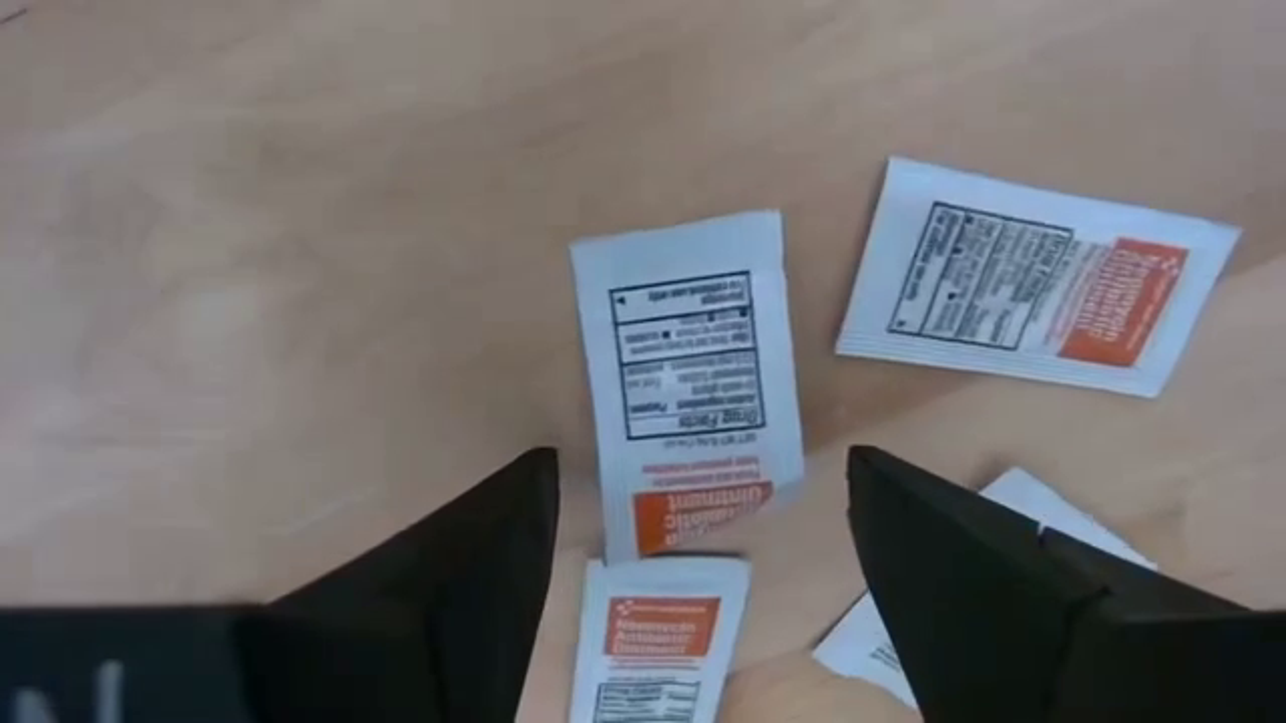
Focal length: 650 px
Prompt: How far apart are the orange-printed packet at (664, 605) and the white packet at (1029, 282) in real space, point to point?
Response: 8.7cm.

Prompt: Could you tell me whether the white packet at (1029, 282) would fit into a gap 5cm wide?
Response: Yes.

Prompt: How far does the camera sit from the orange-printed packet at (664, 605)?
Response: 12.6cm.

